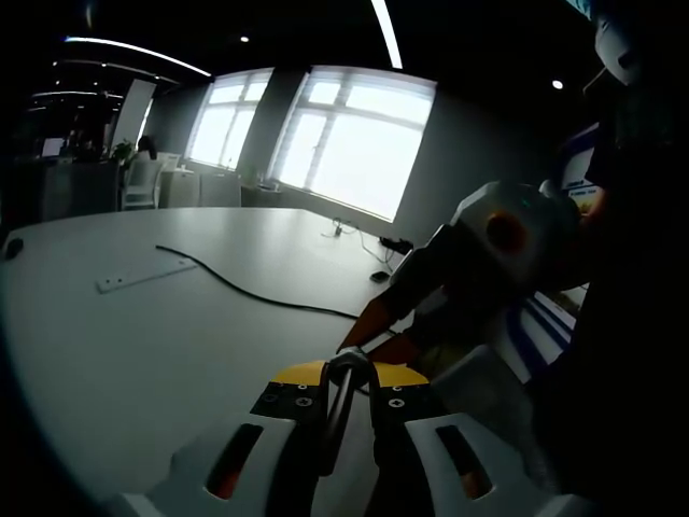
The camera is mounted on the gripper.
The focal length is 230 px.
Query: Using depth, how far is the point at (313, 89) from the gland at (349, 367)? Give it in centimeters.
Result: 349.2 cm
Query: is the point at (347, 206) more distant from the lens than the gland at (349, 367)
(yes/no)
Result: yes
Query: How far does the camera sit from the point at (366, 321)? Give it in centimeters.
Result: 15.4 cm
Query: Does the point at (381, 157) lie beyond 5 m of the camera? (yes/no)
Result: no
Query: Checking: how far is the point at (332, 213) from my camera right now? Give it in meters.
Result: 2.653 m
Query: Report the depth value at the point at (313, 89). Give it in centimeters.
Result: 253.3 cm
